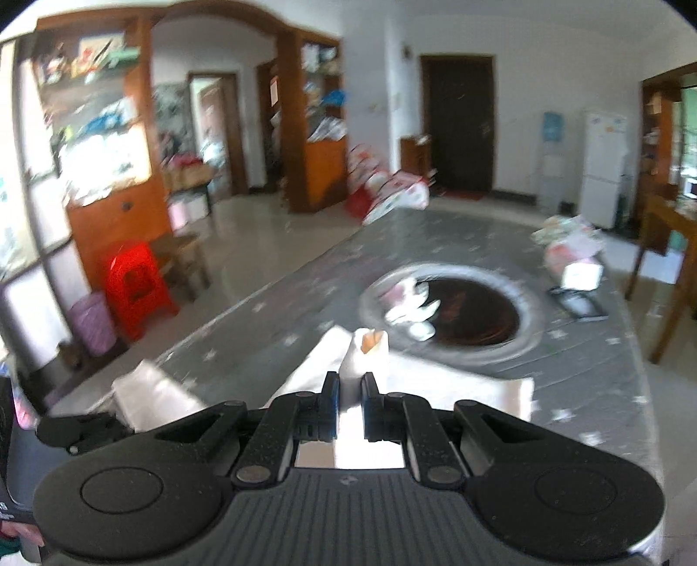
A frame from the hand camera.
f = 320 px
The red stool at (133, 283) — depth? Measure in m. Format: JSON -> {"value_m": 1.573}
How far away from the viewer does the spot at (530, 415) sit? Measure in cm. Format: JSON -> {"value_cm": 31.9}
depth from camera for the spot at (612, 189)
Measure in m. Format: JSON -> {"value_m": 2.655}
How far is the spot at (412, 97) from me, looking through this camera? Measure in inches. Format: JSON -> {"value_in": 144.0}
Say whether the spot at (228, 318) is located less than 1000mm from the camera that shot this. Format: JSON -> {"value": true}
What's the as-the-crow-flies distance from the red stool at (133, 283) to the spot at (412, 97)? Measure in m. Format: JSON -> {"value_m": 3.950}
